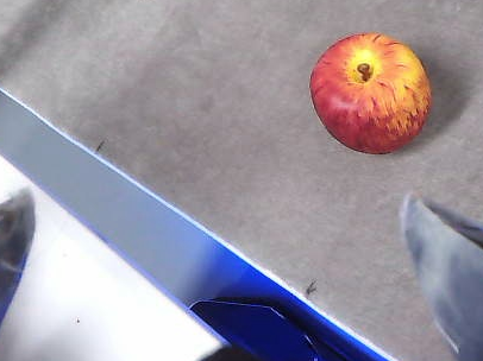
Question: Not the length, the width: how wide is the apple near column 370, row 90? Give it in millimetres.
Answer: Close to 66 mm.

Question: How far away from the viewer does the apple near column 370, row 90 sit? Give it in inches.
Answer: Somewhere near 12.2 in.

